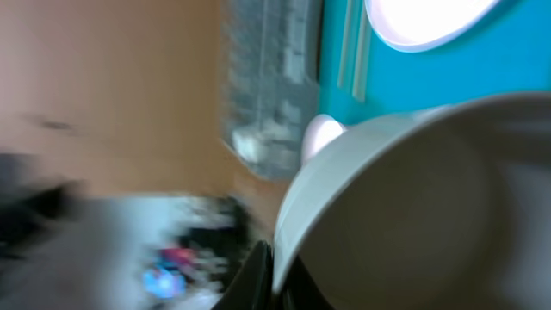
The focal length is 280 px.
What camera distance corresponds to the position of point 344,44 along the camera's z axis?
1.316 feet

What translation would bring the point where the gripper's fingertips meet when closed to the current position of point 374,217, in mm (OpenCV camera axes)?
(44, -7, 26)

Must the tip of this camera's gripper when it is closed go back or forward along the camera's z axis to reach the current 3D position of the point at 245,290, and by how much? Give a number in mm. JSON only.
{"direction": "back", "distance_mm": 33}

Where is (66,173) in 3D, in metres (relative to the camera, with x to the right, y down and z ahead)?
(-0.643, 0.061, 0.862)

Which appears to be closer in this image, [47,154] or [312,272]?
[312,272]

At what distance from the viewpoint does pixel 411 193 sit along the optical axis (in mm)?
119

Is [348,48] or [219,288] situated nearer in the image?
[348,48]

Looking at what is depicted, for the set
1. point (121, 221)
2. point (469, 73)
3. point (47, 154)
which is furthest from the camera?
point (121, 221)

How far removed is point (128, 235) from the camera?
1652mm

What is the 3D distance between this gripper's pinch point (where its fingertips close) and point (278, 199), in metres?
0.566

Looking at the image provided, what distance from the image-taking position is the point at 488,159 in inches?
4.42

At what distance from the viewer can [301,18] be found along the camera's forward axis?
44.1 cm

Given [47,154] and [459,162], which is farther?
[47,154]

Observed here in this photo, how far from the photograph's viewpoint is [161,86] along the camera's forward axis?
35.55 inches

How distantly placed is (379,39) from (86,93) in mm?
858

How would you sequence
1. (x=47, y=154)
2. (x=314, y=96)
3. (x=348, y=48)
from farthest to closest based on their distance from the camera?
(x=47, y=154), (x=314, y=96), (x=348, y=48)

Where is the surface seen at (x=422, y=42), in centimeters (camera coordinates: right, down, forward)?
(13.9, -10.3, 25.8)

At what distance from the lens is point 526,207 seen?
11.1 centimetres

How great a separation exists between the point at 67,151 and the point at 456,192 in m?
1.021

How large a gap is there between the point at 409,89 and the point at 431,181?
20.5cm

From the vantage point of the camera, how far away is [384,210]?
120mm

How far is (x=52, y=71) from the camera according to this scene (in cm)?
80.1

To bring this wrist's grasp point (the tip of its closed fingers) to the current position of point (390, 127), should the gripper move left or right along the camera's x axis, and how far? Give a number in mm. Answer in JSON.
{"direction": "right", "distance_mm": 33}

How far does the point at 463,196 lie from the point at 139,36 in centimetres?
96.6

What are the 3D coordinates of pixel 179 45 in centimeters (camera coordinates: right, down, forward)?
(-30.2, -35.0, 89.7)

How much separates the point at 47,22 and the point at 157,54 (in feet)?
0.959

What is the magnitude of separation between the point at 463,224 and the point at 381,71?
0.812 feet
